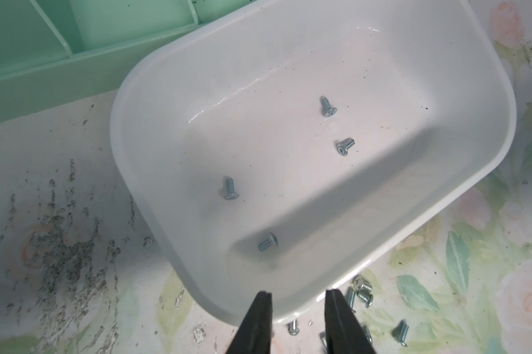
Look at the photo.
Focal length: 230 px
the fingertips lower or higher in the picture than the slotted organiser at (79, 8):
lower
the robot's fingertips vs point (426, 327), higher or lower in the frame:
higher
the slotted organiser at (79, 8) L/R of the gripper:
left
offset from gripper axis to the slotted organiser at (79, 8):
16 cm to the left / 11 cm up
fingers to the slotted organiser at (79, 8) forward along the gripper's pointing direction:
13 cm
